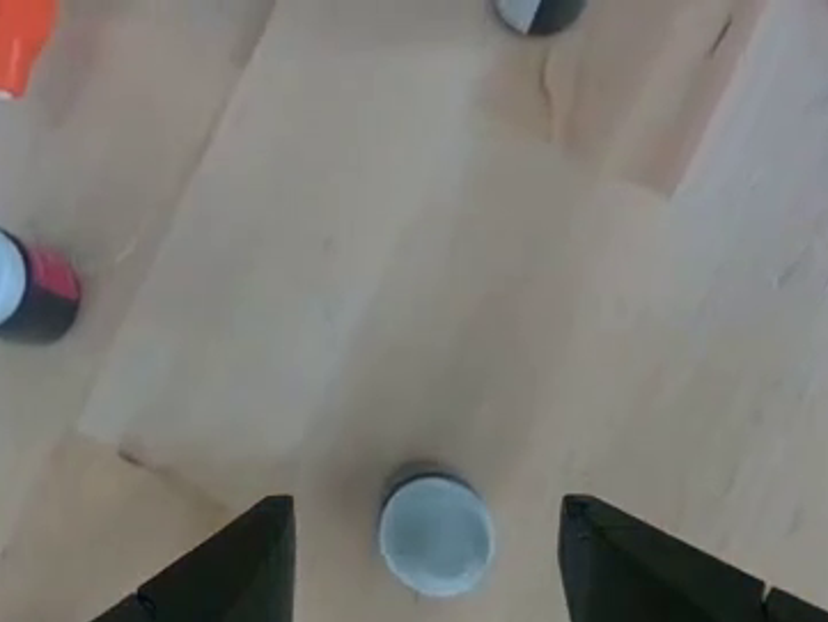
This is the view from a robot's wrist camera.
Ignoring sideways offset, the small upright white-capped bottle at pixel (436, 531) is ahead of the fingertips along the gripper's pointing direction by 0.8 cm.
